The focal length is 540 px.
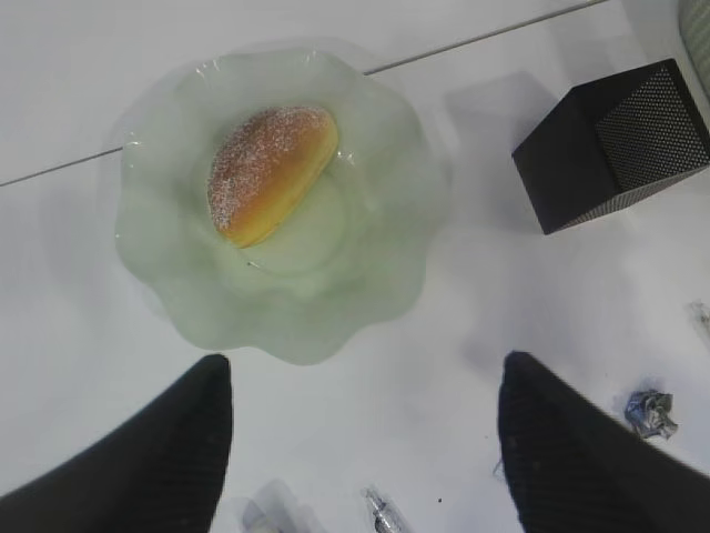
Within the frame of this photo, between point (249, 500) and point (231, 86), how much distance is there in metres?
0.287

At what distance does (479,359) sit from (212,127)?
260 mm

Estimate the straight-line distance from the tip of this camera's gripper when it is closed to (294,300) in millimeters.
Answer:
284

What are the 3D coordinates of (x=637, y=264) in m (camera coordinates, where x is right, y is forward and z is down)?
(0.219, 0.428, 0.013)

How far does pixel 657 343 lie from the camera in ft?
1.364

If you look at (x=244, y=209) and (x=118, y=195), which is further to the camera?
(x=118, y=195)

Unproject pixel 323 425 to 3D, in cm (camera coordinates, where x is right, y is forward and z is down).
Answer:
(-2.3, 38.9, 12.6)

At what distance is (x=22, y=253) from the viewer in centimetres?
40.0

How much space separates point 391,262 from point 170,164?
6.70 inches

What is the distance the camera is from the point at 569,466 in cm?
8.6

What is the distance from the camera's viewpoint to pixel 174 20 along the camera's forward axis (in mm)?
444

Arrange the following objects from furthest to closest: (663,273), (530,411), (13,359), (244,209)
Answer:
1. (663,273)
2. (13,359)
3. (244,209)
4. (530,411)

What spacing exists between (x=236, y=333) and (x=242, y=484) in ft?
0.364

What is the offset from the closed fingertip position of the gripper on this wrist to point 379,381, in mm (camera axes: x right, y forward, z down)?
(15, 277, 65)

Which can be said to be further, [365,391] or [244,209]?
[365,391]

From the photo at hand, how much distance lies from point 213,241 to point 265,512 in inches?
7.58

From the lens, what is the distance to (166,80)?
0.434m

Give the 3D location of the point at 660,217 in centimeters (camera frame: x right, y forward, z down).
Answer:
(24.2, 43.7, -2.4)

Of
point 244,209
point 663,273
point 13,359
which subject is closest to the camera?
point 244,209

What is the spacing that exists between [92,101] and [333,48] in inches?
7.61

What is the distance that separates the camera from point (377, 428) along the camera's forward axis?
1.282 feet

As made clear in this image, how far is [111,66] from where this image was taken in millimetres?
433

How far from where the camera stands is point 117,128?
423mm

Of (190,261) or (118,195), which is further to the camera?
(118,195)

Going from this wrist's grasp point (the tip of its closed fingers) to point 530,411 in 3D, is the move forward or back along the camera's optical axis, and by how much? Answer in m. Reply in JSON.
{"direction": "back", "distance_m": 0.019}

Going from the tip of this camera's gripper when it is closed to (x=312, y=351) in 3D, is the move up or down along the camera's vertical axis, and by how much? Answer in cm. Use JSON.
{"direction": "down", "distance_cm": 3.4}

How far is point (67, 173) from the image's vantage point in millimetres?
413
